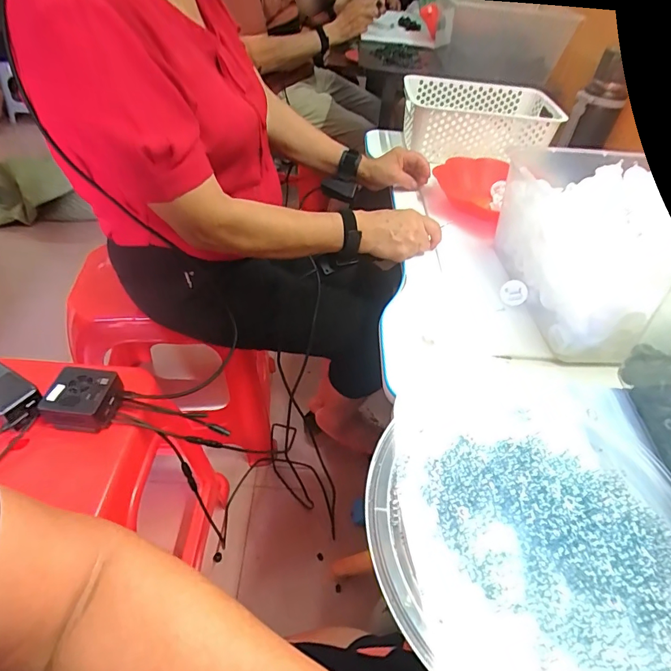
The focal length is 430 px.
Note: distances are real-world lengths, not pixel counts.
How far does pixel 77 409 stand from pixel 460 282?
54.5cm

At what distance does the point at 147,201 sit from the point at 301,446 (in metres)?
0.805

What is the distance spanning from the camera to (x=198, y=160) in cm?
49.0

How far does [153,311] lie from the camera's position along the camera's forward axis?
28.21 inches

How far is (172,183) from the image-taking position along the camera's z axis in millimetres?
499

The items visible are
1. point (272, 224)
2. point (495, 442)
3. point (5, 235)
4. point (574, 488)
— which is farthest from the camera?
point (5, 235)

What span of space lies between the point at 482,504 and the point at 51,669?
0.277 meters

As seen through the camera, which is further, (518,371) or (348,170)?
(348,170)

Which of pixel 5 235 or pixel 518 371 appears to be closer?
pixel 518 371

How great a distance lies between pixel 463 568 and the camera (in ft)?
0.934

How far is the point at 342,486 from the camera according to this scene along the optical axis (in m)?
1.040

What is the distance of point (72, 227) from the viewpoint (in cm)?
186.7

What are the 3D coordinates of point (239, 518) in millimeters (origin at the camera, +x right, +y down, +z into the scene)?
(-227, 431, 1015)

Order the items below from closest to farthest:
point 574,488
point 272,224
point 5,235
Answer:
point 574,488 → point 272,224 → point 5,235

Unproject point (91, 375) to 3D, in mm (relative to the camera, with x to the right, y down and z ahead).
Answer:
(-345, 56, 609)

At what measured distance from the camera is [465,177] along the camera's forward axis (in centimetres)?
76.2

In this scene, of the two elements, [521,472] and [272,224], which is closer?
[521,472]

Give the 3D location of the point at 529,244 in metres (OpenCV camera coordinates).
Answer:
(0.249, -0.117, 0.553)

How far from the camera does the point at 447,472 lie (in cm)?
31.9

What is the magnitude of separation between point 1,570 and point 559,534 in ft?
1.059

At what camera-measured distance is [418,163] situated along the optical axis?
77.5cm

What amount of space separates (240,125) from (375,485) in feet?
2.069

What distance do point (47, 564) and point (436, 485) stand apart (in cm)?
24.2
